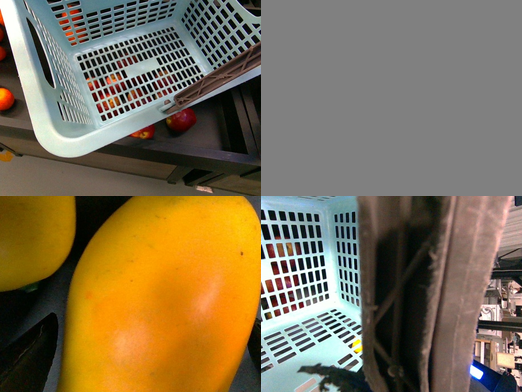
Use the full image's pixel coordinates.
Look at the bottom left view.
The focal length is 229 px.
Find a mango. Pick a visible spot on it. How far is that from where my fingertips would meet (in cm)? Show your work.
Where the fingertips would meet: at (150, 323), depth ≈ 10.0 cm
Mango: at (166, 298), depth ≈ 5.9 cm
Forward = object depth - fingertip depth = 5.9 - 10.0 = -4.1 cm
Right of the fingertips ≈ 0.1 cm
Down from the fingertips ≈ -1.6 cm
Straight-line distance = √(forward² + right² + down²) = √((-4.1)² + 0.1² + (-1.6)²) = 4.4 cm
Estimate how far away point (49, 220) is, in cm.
6.5
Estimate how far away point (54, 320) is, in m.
0.10
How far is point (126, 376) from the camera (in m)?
0.06
